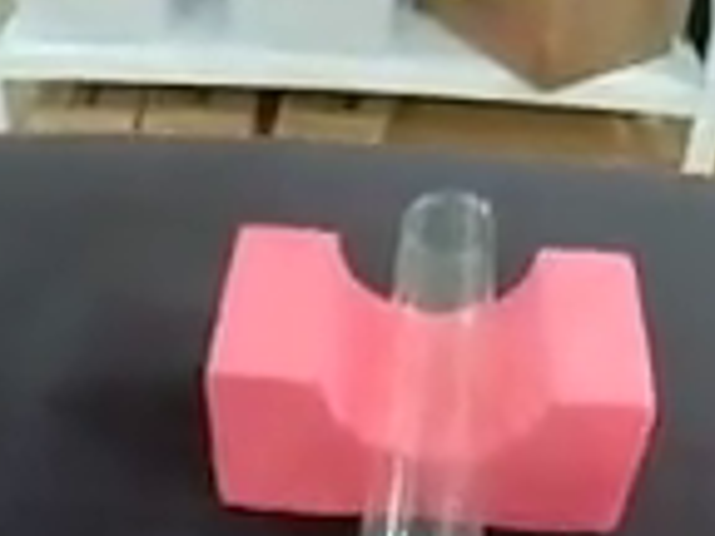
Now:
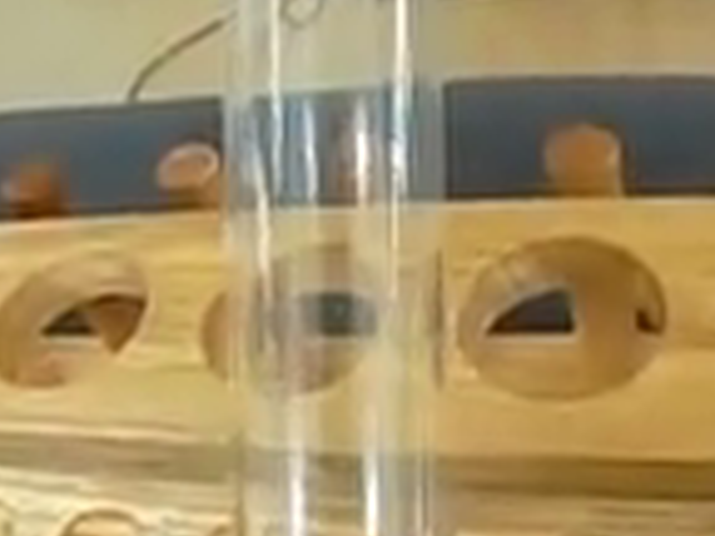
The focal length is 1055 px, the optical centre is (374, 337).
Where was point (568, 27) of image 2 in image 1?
hidden
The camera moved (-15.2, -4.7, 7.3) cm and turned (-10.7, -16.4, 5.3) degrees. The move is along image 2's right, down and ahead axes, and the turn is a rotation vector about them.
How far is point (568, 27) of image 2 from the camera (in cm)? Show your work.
Match in image 1: hidden, so can't triangulate
Estimated depth: about 141.0 cm
